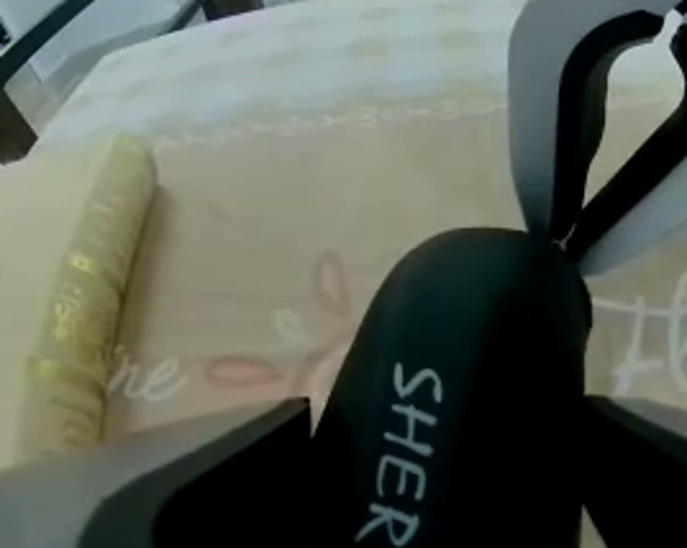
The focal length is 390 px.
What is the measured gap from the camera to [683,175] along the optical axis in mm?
81

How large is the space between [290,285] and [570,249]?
11.4cm

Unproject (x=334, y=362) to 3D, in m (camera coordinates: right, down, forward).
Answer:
(-0.004, 0.033, 0.148)

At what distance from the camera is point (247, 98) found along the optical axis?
0.265 meters

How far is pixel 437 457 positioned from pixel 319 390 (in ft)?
0.193

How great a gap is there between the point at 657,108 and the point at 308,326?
0.228 meters

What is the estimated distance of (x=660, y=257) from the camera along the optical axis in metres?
0.127

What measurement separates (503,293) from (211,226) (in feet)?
0.501

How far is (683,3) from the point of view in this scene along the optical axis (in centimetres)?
6.0

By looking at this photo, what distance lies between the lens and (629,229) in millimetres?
100

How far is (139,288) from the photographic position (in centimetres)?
19.3

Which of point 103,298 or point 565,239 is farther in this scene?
point 103,298

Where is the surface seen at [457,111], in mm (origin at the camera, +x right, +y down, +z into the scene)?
(64, -95, 205)

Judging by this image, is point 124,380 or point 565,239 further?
point 124,380

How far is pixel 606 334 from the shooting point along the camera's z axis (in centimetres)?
12.2

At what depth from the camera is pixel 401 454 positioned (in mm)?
98

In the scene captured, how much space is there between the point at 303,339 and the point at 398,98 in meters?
0.158

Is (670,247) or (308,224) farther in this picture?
(308,224)

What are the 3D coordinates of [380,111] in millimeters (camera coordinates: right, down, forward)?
(20, -98, 220)

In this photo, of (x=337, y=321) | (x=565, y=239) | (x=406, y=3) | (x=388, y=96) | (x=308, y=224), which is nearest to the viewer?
(x=565, y=239)

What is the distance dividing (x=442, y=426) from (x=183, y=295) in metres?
0.134

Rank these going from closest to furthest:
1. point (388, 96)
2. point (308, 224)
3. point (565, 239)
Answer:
point (565, 239) < point (308, 224) < point (388, 96)

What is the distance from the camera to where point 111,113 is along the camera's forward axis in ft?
1.016
